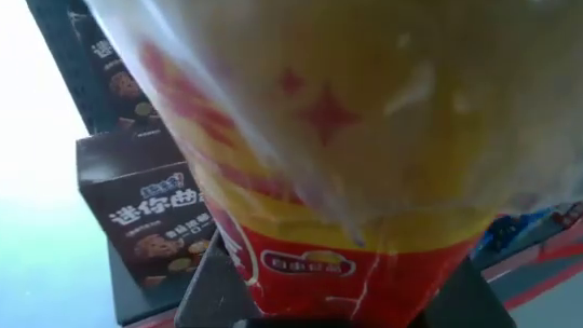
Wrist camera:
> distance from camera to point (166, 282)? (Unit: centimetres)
Roughly 31.4 cm from the viewpoint.
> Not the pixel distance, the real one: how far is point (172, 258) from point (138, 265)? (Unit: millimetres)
27 mm or so.
